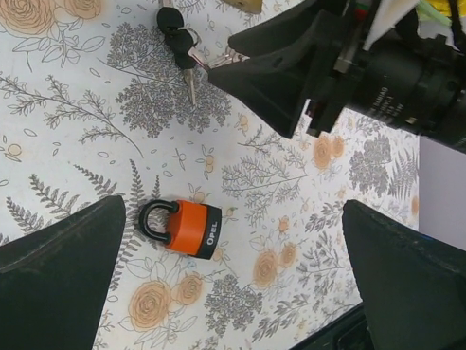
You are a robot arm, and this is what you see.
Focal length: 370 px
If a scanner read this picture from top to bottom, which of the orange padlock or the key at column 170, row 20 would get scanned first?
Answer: the key
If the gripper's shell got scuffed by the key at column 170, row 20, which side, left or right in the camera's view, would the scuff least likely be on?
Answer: right
